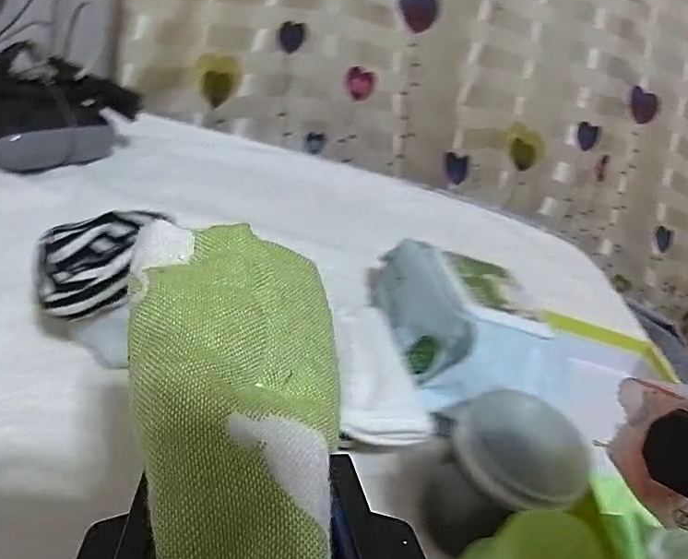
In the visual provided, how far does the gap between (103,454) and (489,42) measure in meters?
0.715

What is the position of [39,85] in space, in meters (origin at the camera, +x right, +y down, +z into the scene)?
(-0.255, -0.175, 0.420)

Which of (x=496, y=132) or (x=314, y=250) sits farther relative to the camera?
(x=496, y=132)

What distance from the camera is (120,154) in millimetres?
502

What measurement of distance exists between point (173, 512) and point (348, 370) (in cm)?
19.7

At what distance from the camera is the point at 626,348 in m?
0.440

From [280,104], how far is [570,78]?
438 mm

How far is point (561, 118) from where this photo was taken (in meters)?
0.812

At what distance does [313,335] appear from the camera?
131mm

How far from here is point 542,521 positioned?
0.657 feet

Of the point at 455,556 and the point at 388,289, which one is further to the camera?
the point at 388,289

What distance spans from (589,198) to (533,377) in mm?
724

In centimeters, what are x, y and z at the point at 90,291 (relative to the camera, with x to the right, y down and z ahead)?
(-11.5, 0.5, 24.3)

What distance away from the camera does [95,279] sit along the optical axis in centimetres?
24.4

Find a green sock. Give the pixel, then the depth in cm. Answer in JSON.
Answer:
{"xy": [237, 400], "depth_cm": 9.9}

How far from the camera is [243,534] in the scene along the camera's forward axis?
8.1cm

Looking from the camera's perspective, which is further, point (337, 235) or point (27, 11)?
point (27, 11)

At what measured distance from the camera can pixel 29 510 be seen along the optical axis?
0.190m
